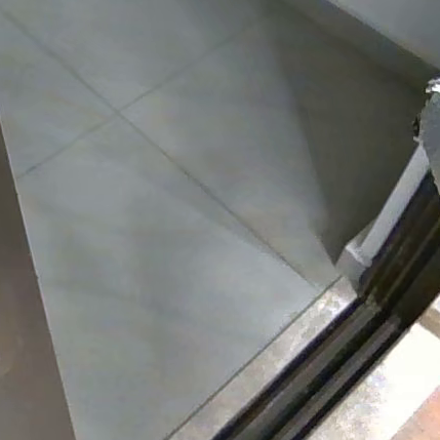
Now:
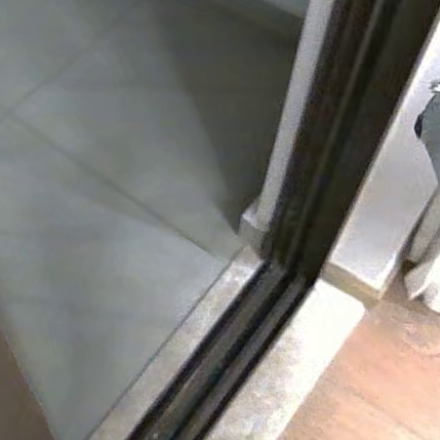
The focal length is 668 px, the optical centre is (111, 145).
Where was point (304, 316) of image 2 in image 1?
[396, 356]
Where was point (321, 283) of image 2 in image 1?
[418, 327]
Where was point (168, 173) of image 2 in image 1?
[269, 193]
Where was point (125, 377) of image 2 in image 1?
[207, 387]
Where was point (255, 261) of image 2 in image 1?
[351, 293]
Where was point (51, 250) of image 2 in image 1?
[147, 251]
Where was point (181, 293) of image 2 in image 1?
[270, 313]
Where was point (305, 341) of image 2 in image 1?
[394, 381]
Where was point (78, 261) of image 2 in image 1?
[172, 265]
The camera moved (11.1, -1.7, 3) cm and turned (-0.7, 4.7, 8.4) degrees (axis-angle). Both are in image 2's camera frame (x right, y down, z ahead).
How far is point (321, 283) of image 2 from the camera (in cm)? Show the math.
Match in image 1: (418, 327)
Lens distortion: small
Without the rotation = (418, 327) rotated by (0.7, -4.7, -8.4) degrees = (375, 271)
Parallax in x = 375 - 321 = 54 px
Pixels from centre = 375 - 111 = 264 px
Depth = (focal length * move right - pixels from centre * move ahead) / parallax = (668 * 11.1 - 264 * 3) / 54 = (7414.8 - 792) / 54 = 6622.8 / 54 = 122.6 cm
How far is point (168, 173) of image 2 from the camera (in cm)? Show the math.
Match in image 1: (269, 193)
Lens distortion: small
Without the rotation = (269, 193) rotated by (0.7, -4.7, -8.4) degrees = (217, 165)
Parallax in x = 217 - 168 = 49 px
Pixels from centre = 217 - 111 = 106 px
Depth = (focal length * move right - pixels from centre * move ahead) / parallax = (668 * 11.1 - 106 * 3) / 49 = (7414.8 - 318) / 49 = 7096.8 / 49 = 144.8 cm
